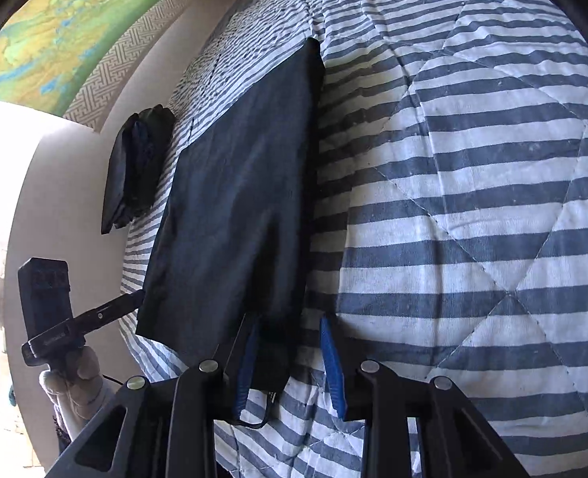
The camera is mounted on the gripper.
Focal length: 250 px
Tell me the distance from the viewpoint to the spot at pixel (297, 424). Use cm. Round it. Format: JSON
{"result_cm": 11}
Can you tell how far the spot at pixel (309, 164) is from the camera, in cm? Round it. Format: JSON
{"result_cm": 13}
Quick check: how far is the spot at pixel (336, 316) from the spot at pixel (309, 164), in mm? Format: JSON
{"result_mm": 81}
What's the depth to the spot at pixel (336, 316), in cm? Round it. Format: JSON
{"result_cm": 11}
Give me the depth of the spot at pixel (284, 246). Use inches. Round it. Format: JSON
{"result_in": 5}
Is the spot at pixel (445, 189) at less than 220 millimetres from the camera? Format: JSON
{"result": true}
